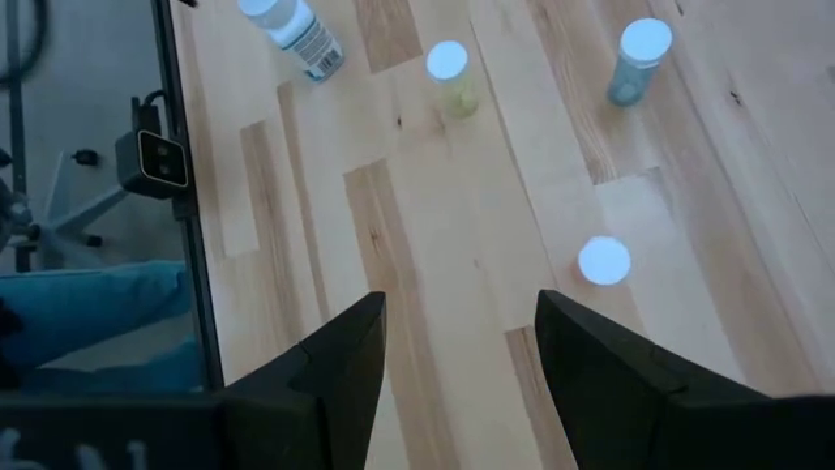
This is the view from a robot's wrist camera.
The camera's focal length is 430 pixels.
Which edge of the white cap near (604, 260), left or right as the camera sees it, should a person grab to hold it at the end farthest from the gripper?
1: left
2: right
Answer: 2
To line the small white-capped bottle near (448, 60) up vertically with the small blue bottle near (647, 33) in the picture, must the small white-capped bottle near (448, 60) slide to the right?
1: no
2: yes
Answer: 2
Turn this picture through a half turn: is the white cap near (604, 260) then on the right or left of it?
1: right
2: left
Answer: 2
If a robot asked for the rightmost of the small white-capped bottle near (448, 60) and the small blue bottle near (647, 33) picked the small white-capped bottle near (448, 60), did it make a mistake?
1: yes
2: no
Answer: 1
